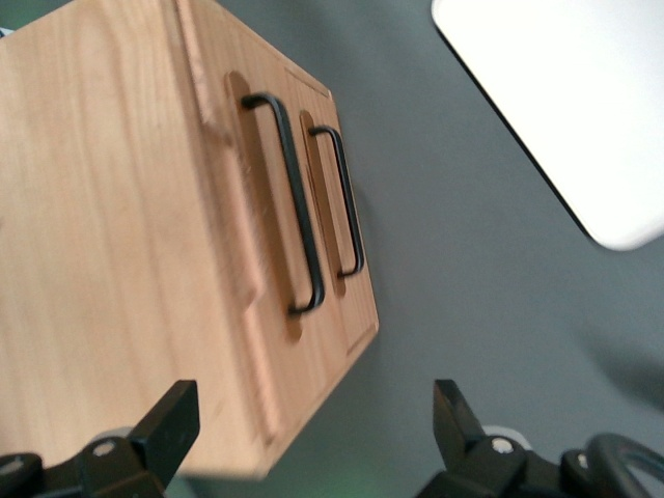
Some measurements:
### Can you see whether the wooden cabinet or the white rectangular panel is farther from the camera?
The white rectangular panel

